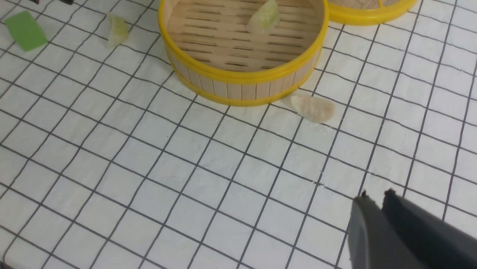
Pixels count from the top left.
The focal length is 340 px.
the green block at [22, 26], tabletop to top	0.04 m
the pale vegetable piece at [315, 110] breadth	0.03 m
